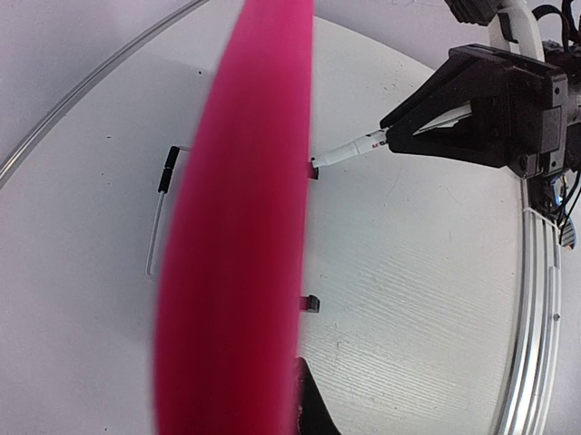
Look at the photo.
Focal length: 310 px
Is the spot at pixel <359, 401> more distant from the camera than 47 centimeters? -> no
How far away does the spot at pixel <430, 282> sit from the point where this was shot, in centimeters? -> about 33.2 centimeters
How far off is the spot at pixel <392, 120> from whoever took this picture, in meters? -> about 0.176 meters
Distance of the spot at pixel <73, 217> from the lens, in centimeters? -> about 30.2 centimeters
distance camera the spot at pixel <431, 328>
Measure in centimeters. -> about 30.6 centimeters
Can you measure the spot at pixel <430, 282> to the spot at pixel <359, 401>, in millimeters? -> about 161 millimeters
